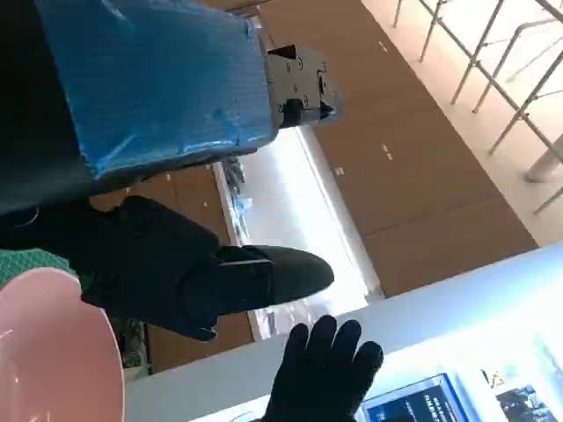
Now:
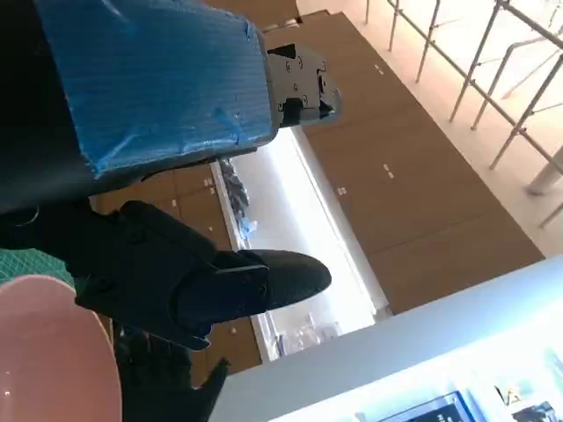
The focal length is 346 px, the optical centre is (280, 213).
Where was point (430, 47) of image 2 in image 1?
[437, 24]
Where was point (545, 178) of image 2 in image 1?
[544, 164]
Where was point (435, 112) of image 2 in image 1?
[437, 92]
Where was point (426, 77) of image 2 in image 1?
[430, 56]
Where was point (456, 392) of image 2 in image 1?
[444, 374]
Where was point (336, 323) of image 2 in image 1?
[328, 302]
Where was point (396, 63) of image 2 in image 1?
[400, 40]
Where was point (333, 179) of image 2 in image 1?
[331, 160]
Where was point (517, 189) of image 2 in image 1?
[515, 175]
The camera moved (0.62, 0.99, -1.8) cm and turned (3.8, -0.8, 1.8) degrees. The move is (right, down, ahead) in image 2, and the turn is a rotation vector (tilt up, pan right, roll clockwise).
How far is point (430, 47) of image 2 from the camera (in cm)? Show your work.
Match in image 1: (437, 24)
Lens distortion: small
Without the rotation = (437, 24) rotated by (-3.8, 0.8, -1.8) degrees = (432, 47)
Shift in x = 432 - 430 = 2 px, too small to triangulate
Depth ≈ 281.6 cm
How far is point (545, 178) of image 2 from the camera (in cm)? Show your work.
Match in image 1: (544, 164)
Lens distortion: small
Without the rotation = (544, 164) rotated by (-3.8, 0.8, -1.8) degrees = (548, 178)
Shift in x = 548 - 545 = 3 px, too small to triangulate
Depth ≈ 209.3 cm
